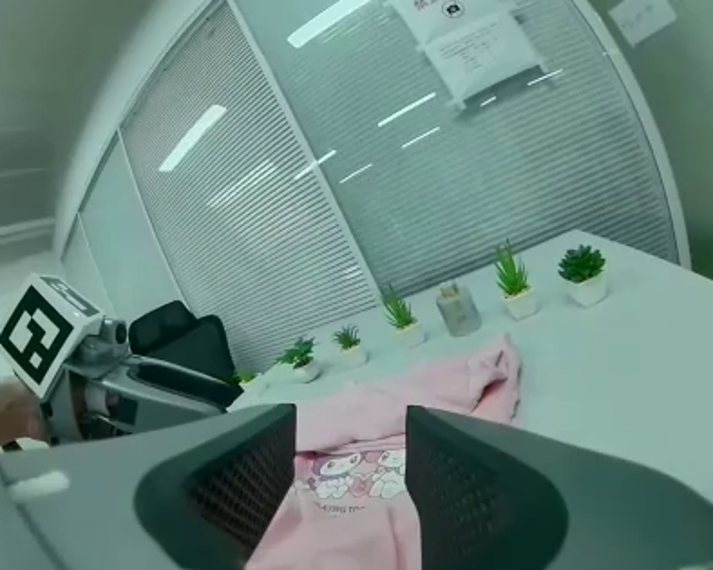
Which is nearest the camera out of the point at (330, 98) and the point at (335, 306)? Use a full sentence.
Weighing the point at (330, 98) against the point at (335, 306) for camera distance, the nearer is the point at (330, 98).
Work out how far the point at (404, 187) is from the camera's viewpoint. Use a full sentence.
The point at (404, 187) sits 88.9 centimeters from the camera.
Distance of the point at (118, 388) relative to the point at (303, 319)? Use a full sentence.
The Euclidean distance from the point at (303, 319) to the point at (118, 388) measures 104.1 centimeters.
Estimate how far from the lens the point at (118, 388) is. Use a full sentence.
The distance between the lens and the point at (118, 388) is 14.5 centimeters.
closest to cam between the point at (303, 319) and the point at (207, 310)? Use a full sentence.
Depth-wise, of the point at (303, 319) and the point at (207, 310), the nearer is the point at (303, 319).
How far is the point at (290, 210) from where the picture was taken? Use a full sentence.
The point at (290, 210) sits 104.6 centimeters from the camera.
What is the direct line distance between the point at (290, 210) and the point at (335, 306)? Use a full sentence.
The straight-line distance between the point at (290, 210) and the point at (335, 306) is 42.7 centimeters.
